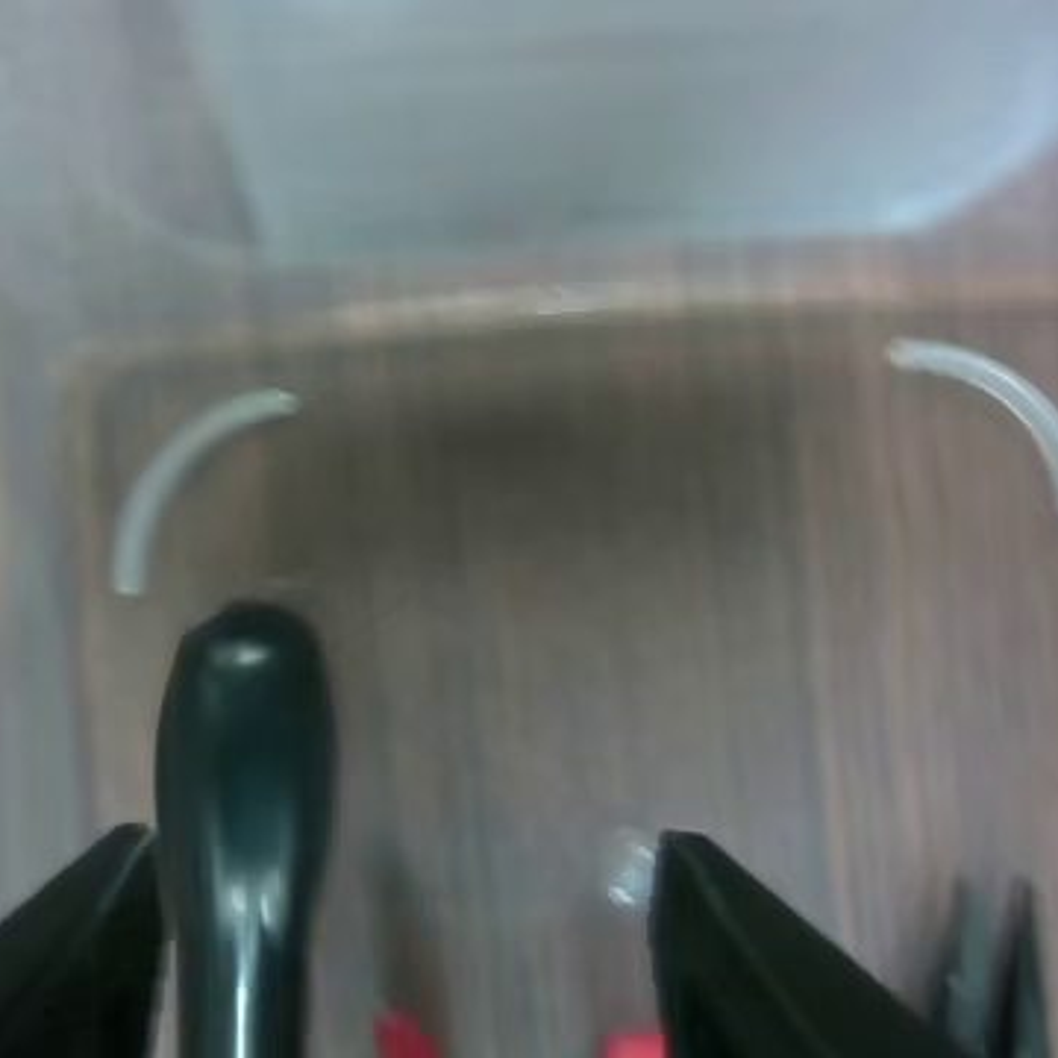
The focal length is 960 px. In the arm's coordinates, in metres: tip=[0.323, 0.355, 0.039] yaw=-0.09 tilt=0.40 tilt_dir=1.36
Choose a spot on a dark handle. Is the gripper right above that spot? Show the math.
Dark handle: at (248, 721)
Where the gripper would land: (396, 745)
Gap right in the image ≈ -0.021 m
Gap up in the image ≈ 0.008 m
Image right, in the arm's axes = (cos(yaw), sin(yaw)) = (cos(-0.09), sin(-0.09)) = (0.996, -0.090)
Image up, in the arm's axes = (-sin(yaw), cos(yaw)) = (0.090, 0.996)
Move = gap right · image right + gap up · image up = -0.021 · (0.996, -0.090) + 0.008 · (0.090, 0.996) = (-0.020, 0.010) m
New position = tip + move = (0.323, 0.355) + (-0.020, 0.010) = (0.303, 0.365) m
Length of the move = √((-0.020)² + 0.010²) = 0.022 m
Lined up (within 0.02 m)? 0.022 ≥ 0.02, so no
